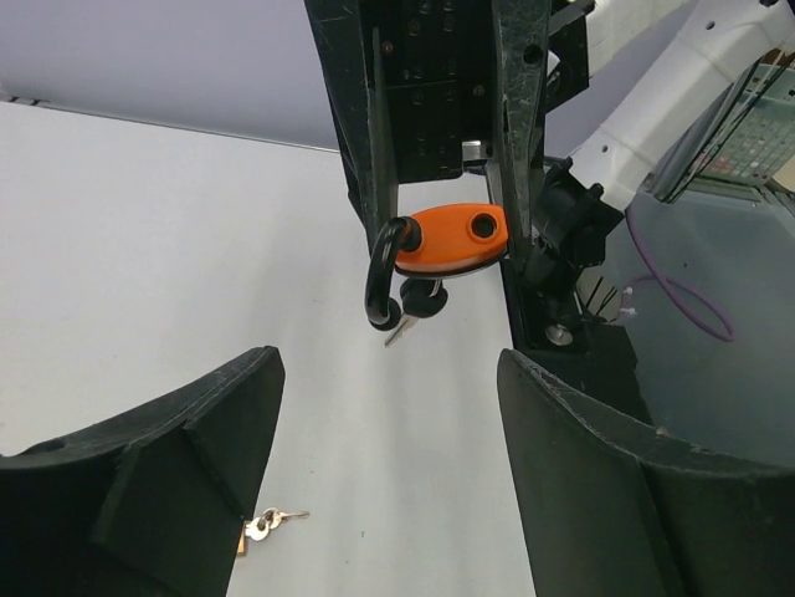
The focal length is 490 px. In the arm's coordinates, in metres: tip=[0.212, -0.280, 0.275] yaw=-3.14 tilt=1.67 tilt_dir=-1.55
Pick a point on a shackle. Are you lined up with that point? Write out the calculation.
Shackle: pixel (380, 268)
Going straight down, the gripper lands at: (387, 356)
Gap right in the image ≈ -0.006 m
Gap up in the image ≈ 0.010 m
Image right, in the arm's axes = (cos(yaw), sin(yaw)) = (cos(-3.14), sin(-3.14)) = (-1.000, -0.002)
Image up, in the arm's axes = (-sin(yaw), cos(yaw)) = (0.002, -1.000)
Move = gap right × image right + gap up × image up = -0.006 × (-1.000, -0.002) + 0.010 × (0.002, -1.000) = (0.006, -0.010) m
Target = tip + move = (0.212, -0.280) + (0.006, -0.010) = (0.218, -0.290) m
Distance to move = √(0.006² + (-0.010)²) = 0.012 m
Lined up (within 0.02 m)? 0.012 < 0.02, so yes
